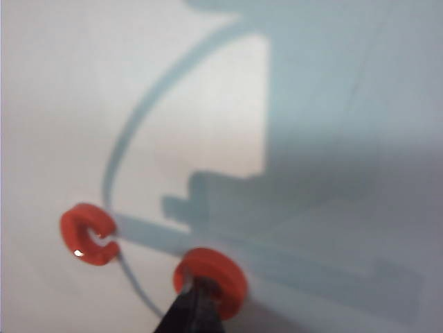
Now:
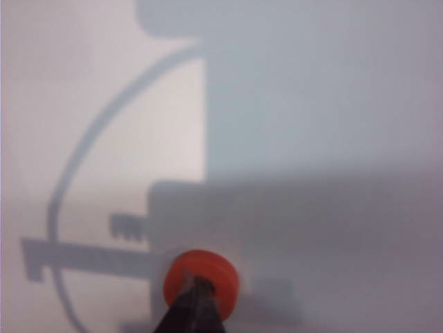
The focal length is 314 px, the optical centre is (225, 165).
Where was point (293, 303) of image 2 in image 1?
out of view
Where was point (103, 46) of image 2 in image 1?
out of view
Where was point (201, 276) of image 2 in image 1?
moved
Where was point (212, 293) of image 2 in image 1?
on the gripper
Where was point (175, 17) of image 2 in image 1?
out of view
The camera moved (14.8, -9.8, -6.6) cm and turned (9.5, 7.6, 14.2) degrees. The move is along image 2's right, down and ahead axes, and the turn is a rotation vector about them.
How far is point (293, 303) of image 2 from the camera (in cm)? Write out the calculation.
In image 1: out of view, so can't triangulate
Depth by eye ≈ 10.0 cm
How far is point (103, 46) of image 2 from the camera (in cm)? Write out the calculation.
In image 1: out of view, so can't triangulate
Depth by eye ≈ 8.6 cm
